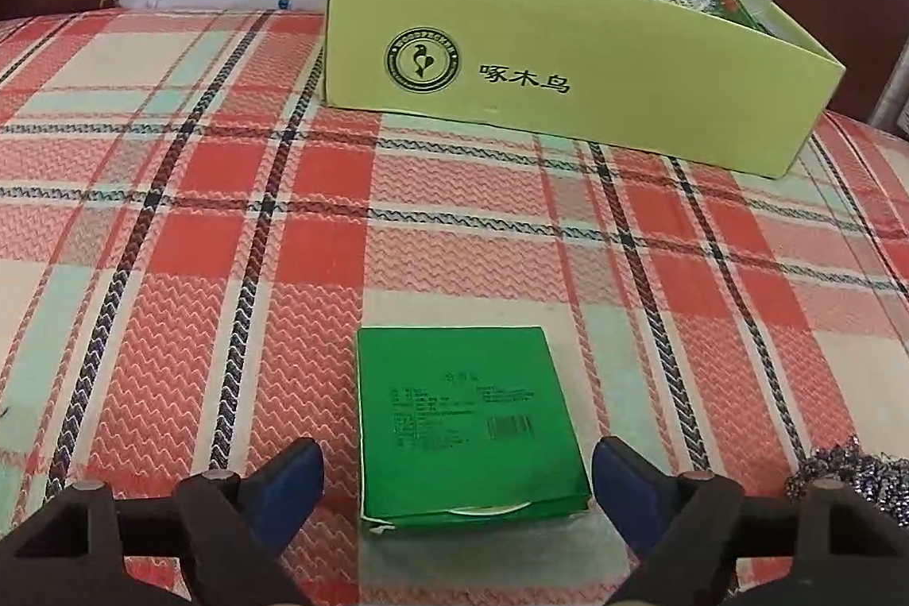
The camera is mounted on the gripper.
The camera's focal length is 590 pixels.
When the green packet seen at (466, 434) is moved to the green box seen at (656, 75), is the motion up or down in the image? Answer in JSON. -> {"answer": "up"}
When the green box seen at (656, 75) is the comparison point, does the green packet sit farther from the camera or closer to it? Answer in JSON. -> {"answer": "closer"}
Does the green packet measure less than 8.9 cm in width? Answer in JSON. -> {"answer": true}
If you use the green box seen at (656, 75) as a reference, is the green packet on the left or the right in the photo? Answer in JSON. -> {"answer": "left"}
